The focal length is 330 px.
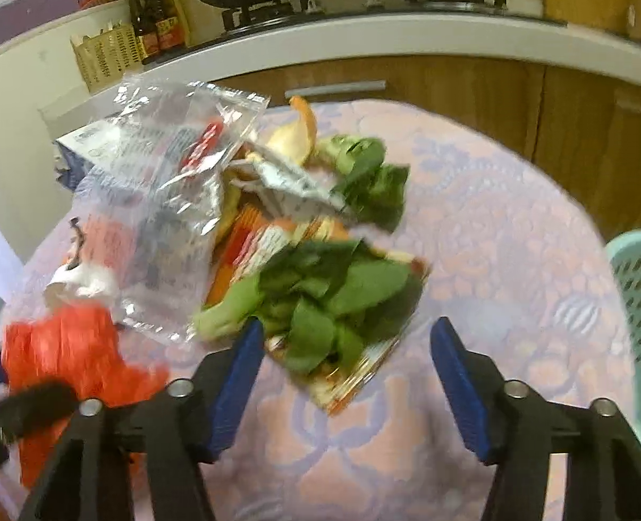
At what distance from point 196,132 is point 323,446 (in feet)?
0.593

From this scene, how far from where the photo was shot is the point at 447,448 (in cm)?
11.6

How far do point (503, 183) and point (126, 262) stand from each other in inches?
10.39

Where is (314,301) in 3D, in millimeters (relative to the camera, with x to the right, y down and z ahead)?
(-2, 17, 131)

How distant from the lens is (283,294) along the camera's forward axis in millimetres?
139

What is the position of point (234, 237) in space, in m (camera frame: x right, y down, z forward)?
(-0.047, -0.012, 0.173)

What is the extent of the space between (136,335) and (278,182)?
0.137 meters

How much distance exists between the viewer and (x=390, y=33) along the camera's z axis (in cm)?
33.2

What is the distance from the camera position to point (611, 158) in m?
0.359

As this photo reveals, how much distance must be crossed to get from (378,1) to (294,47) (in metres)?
0.175

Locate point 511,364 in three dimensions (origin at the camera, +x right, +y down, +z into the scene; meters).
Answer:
(0.091, 0.052, 0.133)

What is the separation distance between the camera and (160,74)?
42.6 centimetres

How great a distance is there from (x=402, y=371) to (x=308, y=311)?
0.056 metres

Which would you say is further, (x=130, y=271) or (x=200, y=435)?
(x=130, y=271)

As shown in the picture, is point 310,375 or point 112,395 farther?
point 310,375

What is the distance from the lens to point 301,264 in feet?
0.429

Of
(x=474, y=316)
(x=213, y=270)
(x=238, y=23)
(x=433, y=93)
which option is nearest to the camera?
(x=474, y=316)

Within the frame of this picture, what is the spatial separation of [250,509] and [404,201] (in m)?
0.207

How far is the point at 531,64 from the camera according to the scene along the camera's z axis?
0.310 metres

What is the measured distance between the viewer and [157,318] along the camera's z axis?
0.168 meters

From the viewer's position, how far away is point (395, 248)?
0.199m

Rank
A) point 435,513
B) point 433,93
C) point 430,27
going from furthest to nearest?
point 433,93, point 430,27, point 435,513

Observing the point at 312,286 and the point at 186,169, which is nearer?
the point at 312,286
